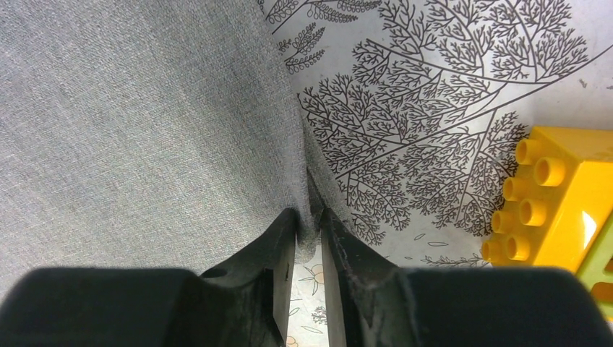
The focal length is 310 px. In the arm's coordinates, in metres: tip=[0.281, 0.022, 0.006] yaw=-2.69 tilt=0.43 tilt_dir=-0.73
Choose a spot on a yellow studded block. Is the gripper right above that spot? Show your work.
Yellow studded block: at (548, 223)
Spot straight below the gripper: (307, 215)
Error right in the picture ≈ 0.086 m
Error up in the picture ≈ 0.023 m, after correcting for the viewing angle (in raw pixels, the point is below the landing spot)
Picture right, in the arm's axes = (cos(yaw), sin(yaw)) = (cos(-2.69), sin(-2.69)) = (-0.900, -0.436)
Picture up, in the arm's axes = (-sin(yaw), cos(yaw)) = (0.436, -0.900)
Move = error right × picture right + error up × picture up = 0.086 × (-0.900, -0.436) + 0.023 × (0.436, -0.900) = (-0.067, -0.058) m
New position = tip + move = (0.281, 0.022) + (-0.067, -0.058) = (0.214, -0.036) m
Length of the move = √((-0.067)² + (-0.058)²) = 0.089 m
Lined up (within 0.02 m)? 0.089 ≥ 0.02, so no
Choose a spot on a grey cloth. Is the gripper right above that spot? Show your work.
Grey cloth: at (154, 159)
Spot straight below the gripper: (307, 215)
Error right in the picture ≈ -0.075 m
Error up in the picture ≈ 0.023 m
Picture right, in the arm's axes = (cos(yaw), sin(yaw)) = (cos(-2.69), sin(-2.69)) = (-0.900, -0.436)
Picture up, in the arm's axes = (-sin(yaw), cos(yaw)) = (0.436, -0.900)
Move = error right × picture right + error up × picture up = -0.075 × (-0.900, -0.436) + 0.023 × (0.436, -0.900) = (0.078, 0.012) m
New position = tip + move = (0.281, 0.022) + (0.078, 0.012) = (0.359, 0.034) m
Length of the move = √(0.078² + 0.012²) = 0.079 m
Lined up (within 0.02 m)? 0.079 ≥ 0.02, so no
